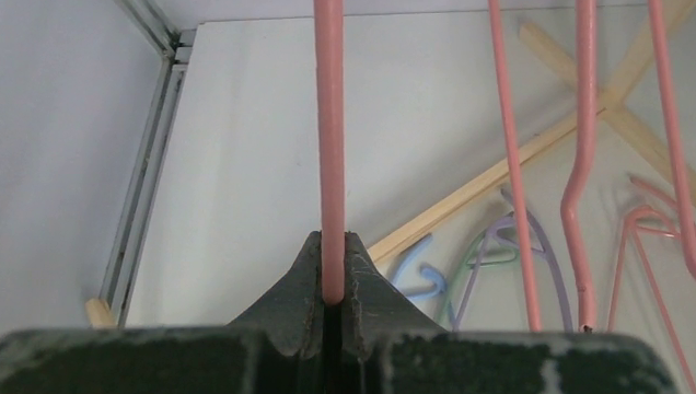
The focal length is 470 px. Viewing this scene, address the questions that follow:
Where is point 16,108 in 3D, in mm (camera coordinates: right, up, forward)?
(-329, 88, 456)

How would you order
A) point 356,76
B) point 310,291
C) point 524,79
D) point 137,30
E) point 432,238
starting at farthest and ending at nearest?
point 137,30 → point 356,76 → point 524,79 → point 432,238 → point 310,291

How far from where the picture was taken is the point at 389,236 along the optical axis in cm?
47.5

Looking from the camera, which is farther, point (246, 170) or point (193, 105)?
point (193, 105)

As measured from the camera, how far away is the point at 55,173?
0.507m

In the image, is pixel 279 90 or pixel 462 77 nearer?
pixel 462 77

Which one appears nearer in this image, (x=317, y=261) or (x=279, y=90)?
(x=317, y=261)

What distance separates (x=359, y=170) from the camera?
548mm

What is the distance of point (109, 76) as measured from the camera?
0.584 m

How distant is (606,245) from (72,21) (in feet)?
2.049

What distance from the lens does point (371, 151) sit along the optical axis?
55.3 centimetres

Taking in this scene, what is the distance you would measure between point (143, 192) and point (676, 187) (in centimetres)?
61.6

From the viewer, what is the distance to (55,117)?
50.3 cm

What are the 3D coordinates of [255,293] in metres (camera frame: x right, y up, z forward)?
(-0.102, -0.106, 0.517)

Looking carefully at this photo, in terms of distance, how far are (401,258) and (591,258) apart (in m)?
0.190

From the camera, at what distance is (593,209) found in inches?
19.27

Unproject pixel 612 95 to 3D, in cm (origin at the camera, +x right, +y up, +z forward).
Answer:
(27.4, 10.5, 48.6)

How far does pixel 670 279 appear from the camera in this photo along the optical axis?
0.457 m

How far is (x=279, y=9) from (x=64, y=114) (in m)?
0.299

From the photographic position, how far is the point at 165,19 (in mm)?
660

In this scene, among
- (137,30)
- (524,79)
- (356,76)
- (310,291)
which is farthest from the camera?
(137,30)

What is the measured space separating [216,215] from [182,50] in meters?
0.276

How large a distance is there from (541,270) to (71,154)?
528 millimetres
